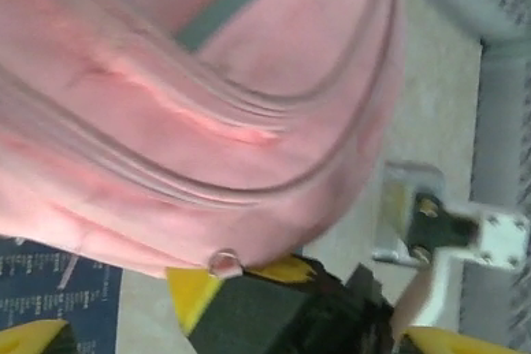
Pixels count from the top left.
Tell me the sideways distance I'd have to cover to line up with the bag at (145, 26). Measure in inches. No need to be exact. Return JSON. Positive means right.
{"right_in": -1}
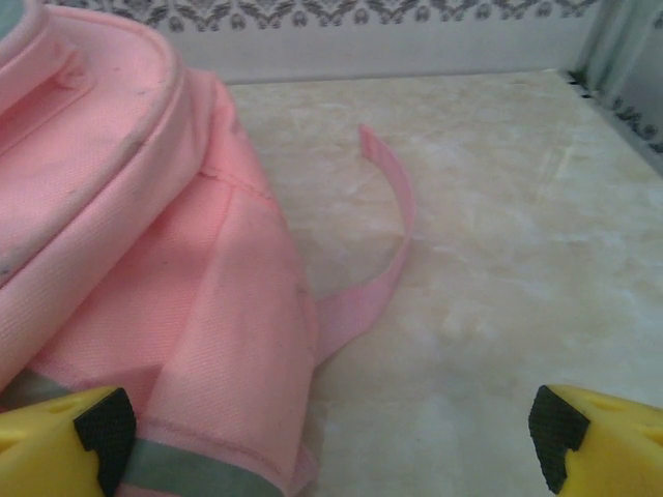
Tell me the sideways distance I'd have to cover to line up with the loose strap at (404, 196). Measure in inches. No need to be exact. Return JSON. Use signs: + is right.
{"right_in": 2}
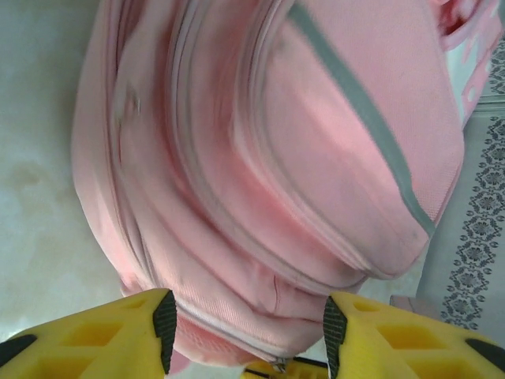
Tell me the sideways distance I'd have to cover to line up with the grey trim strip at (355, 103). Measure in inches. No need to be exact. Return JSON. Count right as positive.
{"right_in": 2}
